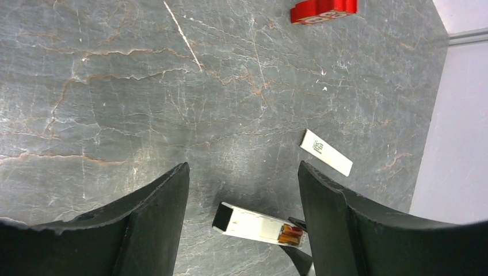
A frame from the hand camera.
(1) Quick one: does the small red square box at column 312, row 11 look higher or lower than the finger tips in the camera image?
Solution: higher
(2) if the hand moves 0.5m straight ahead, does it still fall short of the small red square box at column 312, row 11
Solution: nope
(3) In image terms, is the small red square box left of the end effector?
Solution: nope
